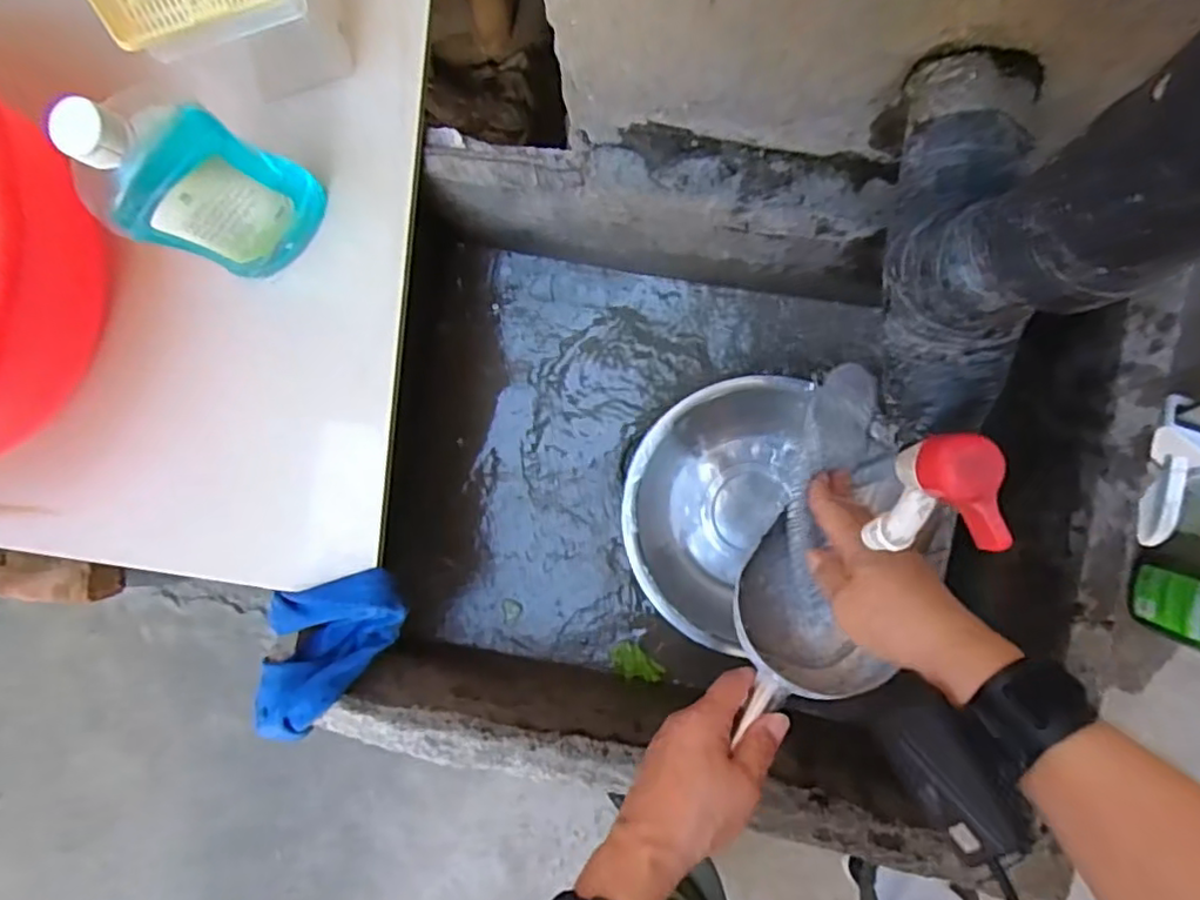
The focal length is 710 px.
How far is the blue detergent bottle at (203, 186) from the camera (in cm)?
44.3
